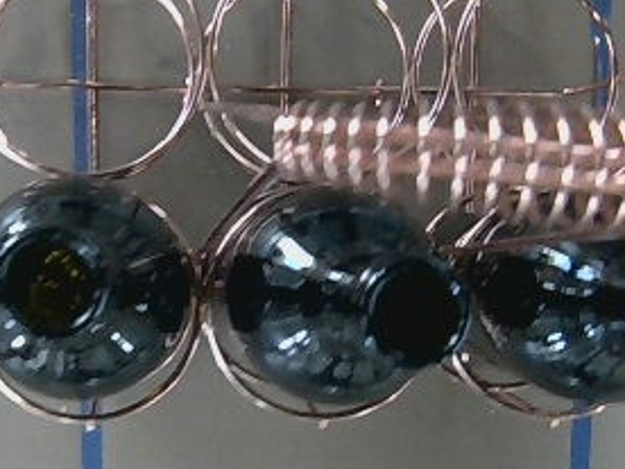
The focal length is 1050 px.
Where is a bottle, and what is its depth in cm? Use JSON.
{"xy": [80, 284], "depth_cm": 23.4}
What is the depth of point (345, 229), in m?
0.32
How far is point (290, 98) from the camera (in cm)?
48.1
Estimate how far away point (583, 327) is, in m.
0.33
